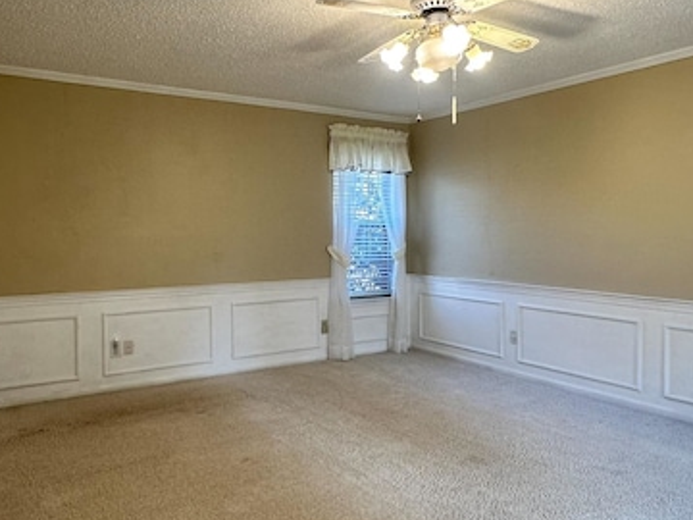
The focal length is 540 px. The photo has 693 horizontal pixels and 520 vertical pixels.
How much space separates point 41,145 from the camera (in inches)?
152

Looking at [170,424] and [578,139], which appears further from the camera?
[578,139]

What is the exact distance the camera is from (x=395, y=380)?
4.67m

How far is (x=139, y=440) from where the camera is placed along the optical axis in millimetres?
3276

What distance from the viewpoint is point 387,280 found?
5.76 meters

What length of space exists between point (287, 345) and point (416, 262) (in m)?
1.67

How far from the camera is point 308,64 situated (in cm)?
381

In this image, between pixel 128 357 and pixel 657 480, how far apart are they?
3613 millimetres

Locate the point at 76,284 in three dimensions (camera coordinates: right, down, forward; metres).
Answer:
(-2.09, 0.18, 4.06)

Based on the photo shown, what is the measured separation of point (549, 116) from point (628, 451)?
2597 mm

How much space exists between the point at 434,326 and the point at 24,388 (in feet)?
12.2

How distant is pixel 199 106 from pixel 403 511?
11.5ft

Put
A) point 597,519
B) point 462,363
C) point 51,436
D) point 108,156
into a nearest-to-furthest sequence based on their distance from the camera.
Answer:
point 597,519 < point 51,436 < point 108,156 < point 462,363

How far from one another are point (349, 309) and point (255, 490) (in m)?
2.84

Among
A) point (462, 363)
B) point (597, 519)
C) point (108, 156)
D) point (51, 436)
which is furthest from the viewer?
point (462, 363)

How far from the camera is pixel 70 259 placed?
4.03 m

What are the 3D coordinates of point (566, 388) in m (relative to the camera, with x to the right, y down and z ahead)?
(1.73, 1.00, 4.51)

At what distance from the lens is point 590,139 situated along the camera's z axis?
4.28 m

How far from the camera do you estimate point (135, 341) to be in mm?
4326

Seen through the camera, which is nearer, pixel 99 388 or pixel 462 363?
pixel 99 388

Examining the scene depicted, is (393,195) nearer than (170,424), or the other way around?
(170,424)

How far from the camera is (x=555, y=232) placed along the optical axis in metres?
4.56

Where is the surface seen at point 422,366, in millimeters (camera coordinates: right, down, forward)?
(679, 968, 5104)
